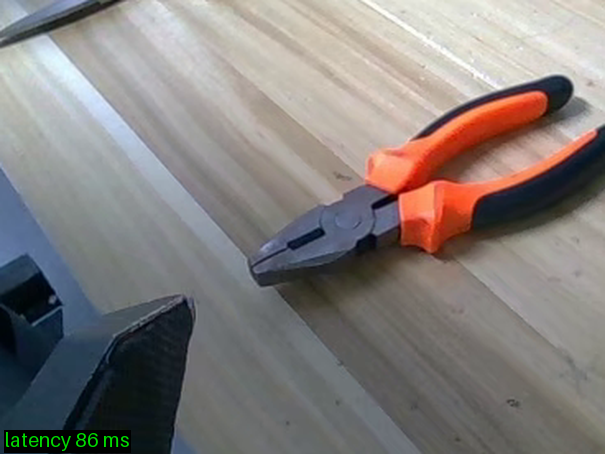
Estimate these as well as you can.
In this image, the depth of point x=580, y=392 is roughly 19.4 centimeters.
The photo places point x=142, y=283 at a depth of 24.5 centimeters.
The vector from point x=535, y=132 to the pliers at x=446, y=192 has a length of 6.7 centimeters.
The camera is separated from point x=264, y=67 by 32.5 centimeters.
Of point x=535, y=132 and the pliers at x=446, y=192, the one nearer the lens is the pliers at x=446, y=192.
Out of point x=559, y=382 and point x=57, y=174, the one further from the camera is point x=57, y=174.
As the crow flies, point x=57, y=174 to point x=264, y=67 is 10.9 centimeters.
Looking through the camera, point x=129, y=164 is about 29.0 centimeters away.
